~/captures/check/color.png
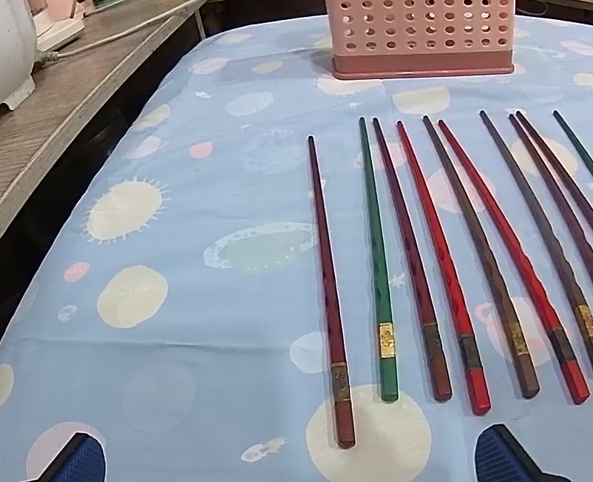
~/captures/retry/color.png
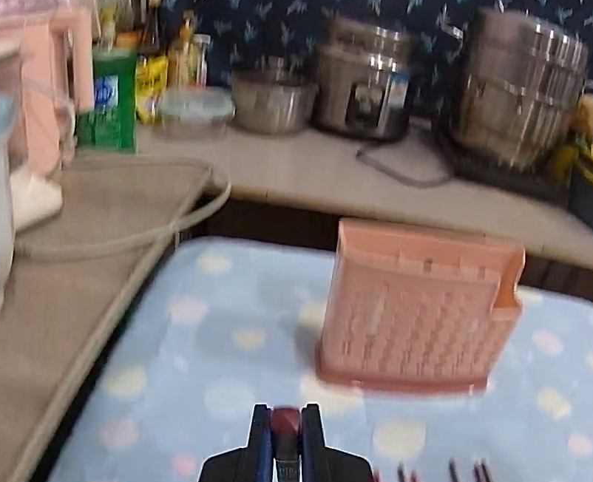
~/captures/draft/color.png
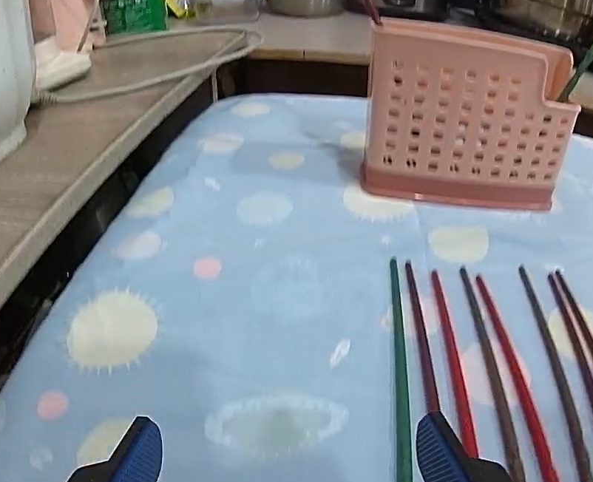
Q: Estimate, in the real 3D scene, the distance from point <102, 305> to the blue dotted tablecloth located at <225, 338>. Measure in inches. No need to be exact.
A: 4 inches
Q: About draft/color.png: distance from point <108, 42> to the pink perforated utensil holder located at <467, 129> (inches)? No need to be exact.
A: 22 inches
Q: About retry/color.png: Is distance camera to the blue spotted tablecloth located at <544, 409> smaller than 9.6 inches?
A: No
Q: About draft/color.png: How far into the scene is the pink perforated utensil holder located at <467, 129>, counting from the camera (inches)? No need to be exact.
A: 14 inches
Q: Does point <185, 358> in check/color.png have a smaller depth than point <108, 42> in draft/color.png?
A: Yes
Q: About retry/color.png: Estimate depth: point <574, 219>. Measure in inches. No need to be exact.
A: 34 inches
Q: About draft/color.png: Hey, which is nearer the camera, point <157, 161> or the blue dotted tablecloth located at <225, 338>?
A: The blue dotted tablecloth located at <225, 338>
